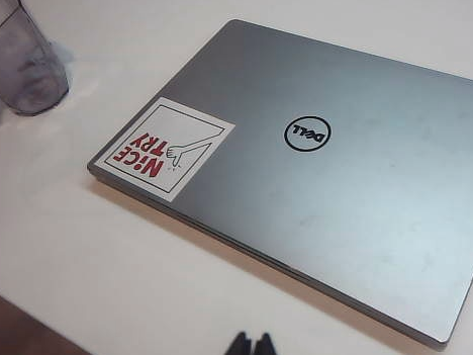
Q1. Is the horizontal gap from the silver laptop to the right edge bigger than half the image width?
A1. no

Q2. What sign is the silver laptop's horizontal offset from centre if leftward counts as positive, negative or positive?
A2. negative

